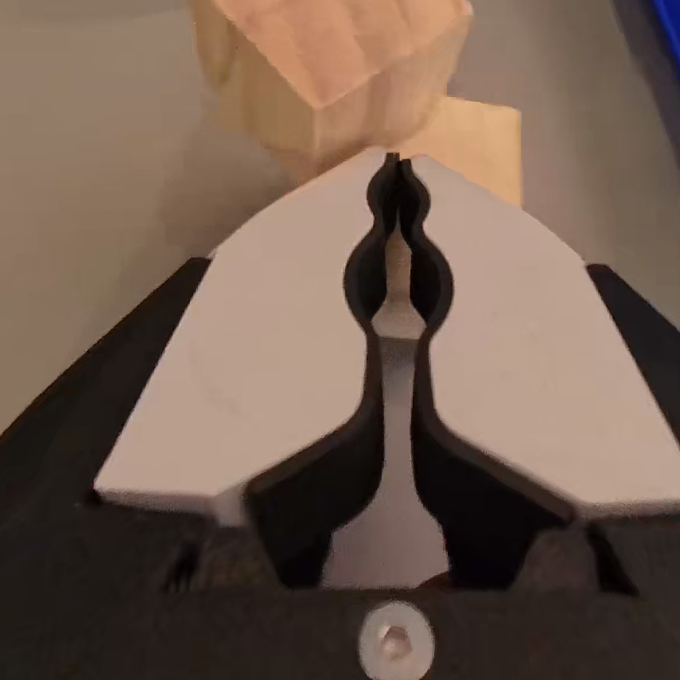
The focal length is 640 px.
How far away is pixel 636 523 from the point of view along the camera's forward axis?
0.219 ft

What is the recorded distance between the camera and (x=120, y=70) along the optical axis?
0.632 ft

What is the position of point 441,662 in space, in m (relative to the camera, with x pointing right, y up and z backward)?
(0.008, -0.024, -0.056)

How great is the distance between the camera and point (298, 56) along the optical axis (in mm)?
106

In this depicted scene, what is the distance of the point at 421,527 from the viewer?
18.1 centimetres

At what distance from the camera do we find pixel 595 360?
0.080m

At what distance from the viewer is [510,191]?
0.146m

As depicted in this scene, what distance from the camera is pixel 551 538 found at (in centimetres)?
6.5

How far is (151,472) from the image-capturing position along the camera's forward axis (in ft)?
0.241

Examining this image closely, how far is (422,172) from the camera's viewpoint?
11.3cm
